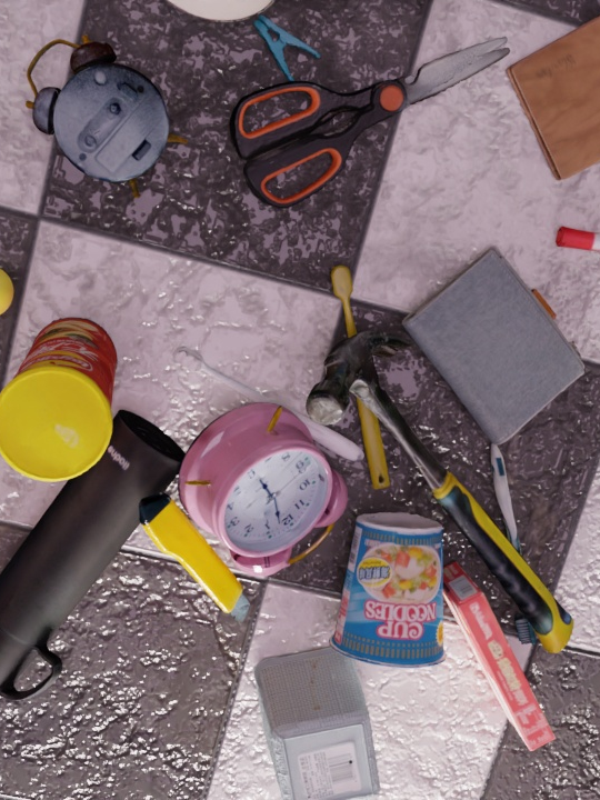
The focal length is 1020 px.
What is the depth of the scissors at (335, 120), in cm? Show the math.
Edge pixels: (268, 203), (502, 38)
Actual span parallel to the image plane: about 22.2 cm
Apparent span = sqrt((502 - 268)^2 + (203 - 38)^2) = 286 px
Distance = focal length * actual span / apparent span = 1020 * 22.2 / 286 = 79.2 cm
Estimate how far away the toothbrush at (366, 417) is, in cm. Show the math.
Edge pixels: (338, 265), (380, 490)
Actual span parallel to the image plane: about 18.7 cm
Apparent span = sqrt((380 - 338)^2 + (490 - 265)^2) = 229 px
Distance = focal length * actual span / apparent span = 1020 * 18.7 / 229 = 83.3 cm
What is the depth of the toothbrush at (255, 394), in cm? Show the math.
Edge pixels: (177, 349), (361, 458)
Actual span parallel to the image plane: about 17.4 cm
Apparent span = sqrt((361 - 177)^2 + (458 - 349)^2) = 214 px
Distance = focal length * actual span / apparent span = 1020 * 17.4 / 214 = 82.9 cm
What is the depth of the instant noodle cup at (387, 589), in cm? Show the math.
Edge pixels: (387, 512), (387, 665)
Actual span parallel to the image plane: about 12.6 cm
Apparent span = 665 - 512 = 153 px
Distance = focal length * actual span / apparent span = 1020 * 12.6 / 153 = 84.0 cm
